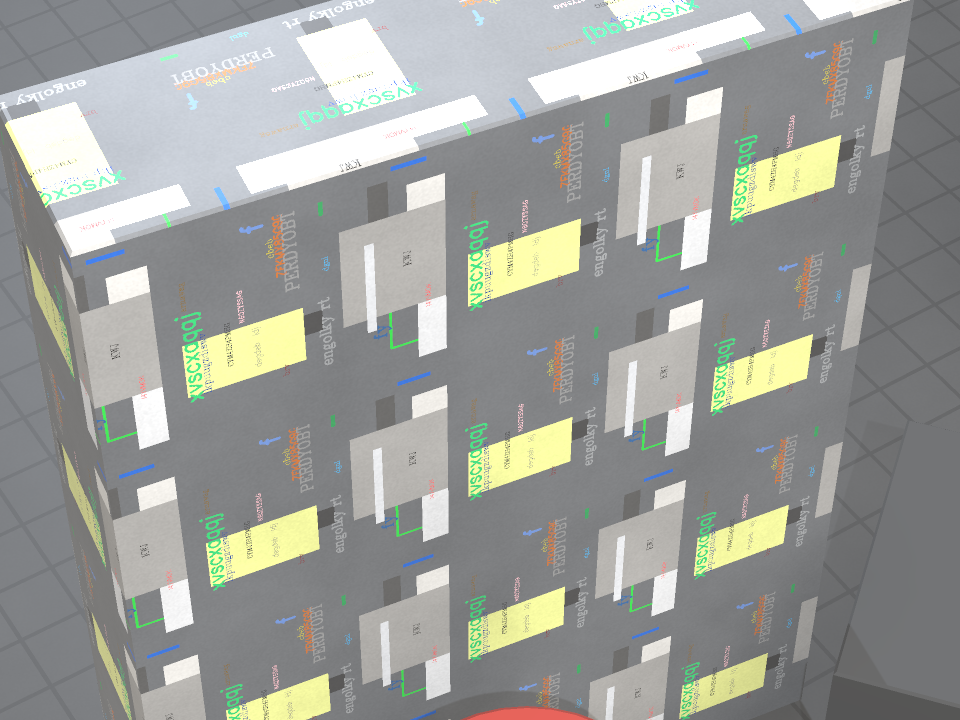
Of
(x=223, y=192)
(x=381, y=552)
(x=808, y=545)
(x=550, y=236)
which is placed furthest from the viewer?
(x=808, y=545)

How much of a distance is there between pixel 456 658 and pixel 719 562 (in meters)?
0.082

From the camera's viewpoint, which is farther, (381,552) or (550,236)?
(381,552)

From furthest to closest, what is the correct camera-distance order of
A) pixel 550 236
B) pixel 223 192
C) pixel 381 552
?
pixel 381 552 → pixel 550 236 → pixel 223 192

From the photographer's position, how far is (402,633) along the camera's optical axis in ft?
2.273

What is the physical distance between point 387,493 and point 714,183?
11.4 cm

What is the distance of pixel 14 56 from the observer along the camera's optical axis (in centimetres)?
102.2

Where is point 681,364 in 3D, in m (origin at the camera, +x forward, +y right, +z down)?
(0.663, 0.052, 0.001)

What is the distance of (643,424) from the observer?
0.674 metres

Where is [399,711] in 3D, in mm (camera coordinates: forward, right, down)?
(718, -22, 98)

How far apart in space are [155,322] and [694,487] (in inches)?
7.58

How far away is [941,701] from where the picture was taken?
0.735m

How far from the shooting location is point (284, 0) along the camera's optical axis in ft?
3.431

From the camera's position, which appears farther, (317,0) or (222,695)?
(317,0)

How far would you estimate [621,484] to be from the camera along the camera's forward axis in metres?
0.689

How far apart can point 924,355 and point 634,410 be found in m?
0.272

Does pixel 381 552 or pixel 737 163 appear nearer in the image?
pixel 737 163

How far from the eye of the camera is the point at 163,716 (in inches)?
26.46

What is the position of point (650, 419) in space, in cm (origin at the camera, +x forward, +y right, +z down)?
(67.4, 4.5, 1.6)

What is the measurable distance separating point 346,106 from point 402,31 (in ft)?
0.094

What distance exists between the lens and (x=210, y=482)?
2.019 ft

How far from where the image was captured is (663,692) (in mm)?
772

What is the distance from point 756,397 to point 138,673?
0.585 feet
